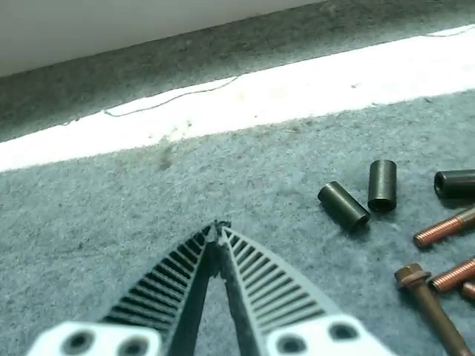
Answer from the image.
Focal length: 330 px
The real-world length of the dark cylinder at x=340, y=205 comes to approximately 3 centimeters.
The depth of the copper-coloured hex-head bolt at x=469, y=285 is 19 centimeters.
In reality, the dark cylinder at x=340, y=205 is 2 centimeters wide.
